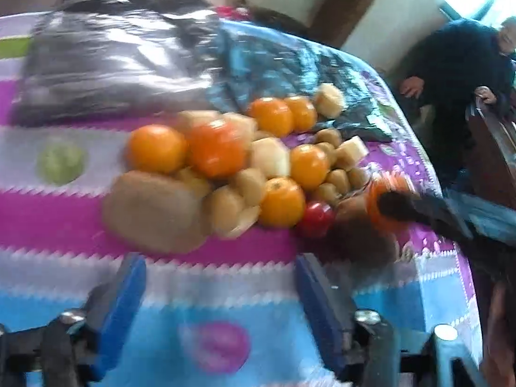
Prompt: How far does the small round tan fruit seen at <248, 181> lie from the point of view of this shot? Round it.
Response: About 18 cm.

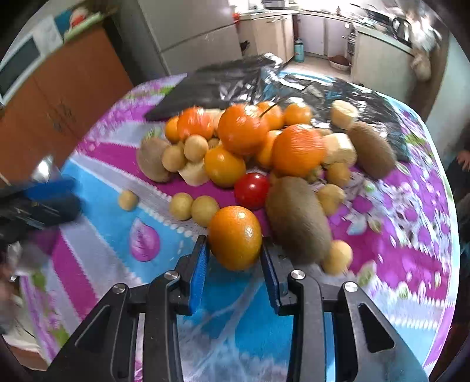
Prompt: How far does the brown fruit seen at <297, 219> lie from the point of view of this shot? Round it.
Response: About 11 cm.

